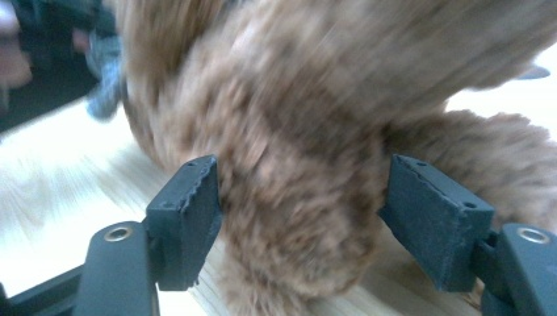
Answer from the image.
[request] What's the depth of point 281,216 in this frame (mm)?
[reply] 100 mm
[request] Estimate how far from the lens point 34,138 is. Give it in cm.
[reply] 39.9 cm
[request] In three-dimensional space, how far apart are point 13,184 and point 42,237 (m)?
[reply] 0.127 m
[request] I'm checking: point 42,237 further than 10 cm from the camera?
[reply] yep
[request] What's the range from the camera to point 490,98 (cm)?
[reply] 26.4 cm
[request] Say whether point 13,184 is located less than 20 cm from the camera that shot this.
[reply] nope
